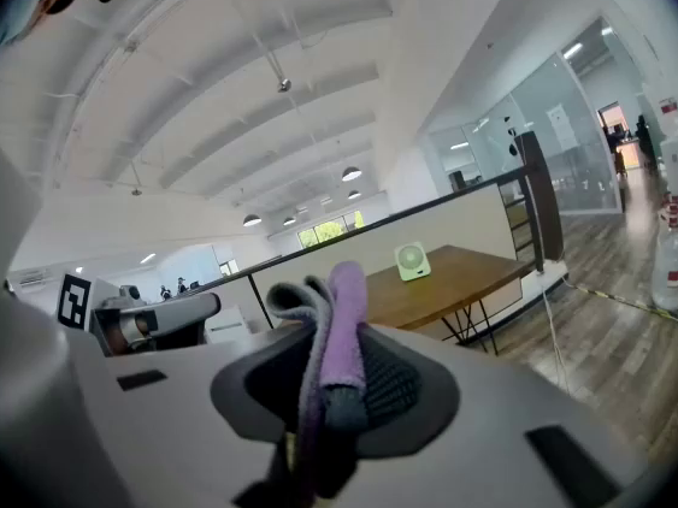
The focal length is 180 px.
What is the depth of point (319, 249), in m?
1.09
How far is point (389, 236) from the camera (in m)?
1.06
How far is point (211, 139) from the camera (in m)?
3.08
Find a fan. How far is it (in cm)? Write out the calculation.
Pixel: (411, 264)
Edges: (397, 266), (427, 256)
Apparent span = √((427 - 397)² + (266 - 256)²) = 32 px
Real span ≈ 14.1 cm
Distance from the camera = focal length · real span / apparent span = 180 · 14.1 / 32 = 79.3 cm
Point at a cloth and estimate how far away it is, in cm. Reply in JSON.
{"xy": [336, 335], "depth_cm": 9.3}
